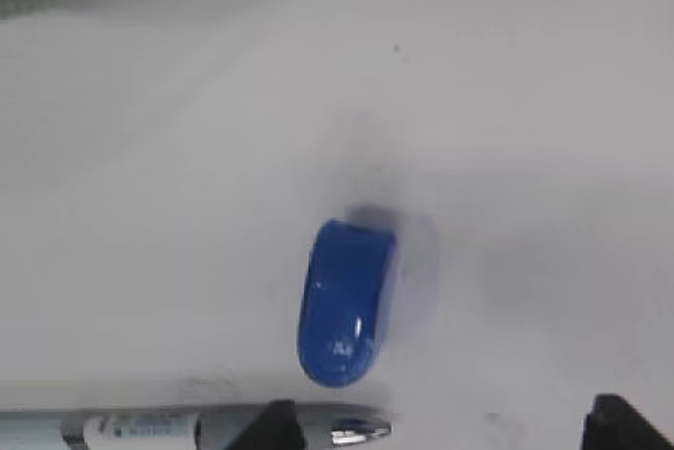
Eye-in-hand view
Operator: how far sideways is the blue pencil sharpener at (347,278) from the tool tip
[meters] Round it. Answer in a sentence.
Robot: Compared with the fingertips, the blue pencil sharpener at (347,278) sits off to the side by 0.02 m to the left.
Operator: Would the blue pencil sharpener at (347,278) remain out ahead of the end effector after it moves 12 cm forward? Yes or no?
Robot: no
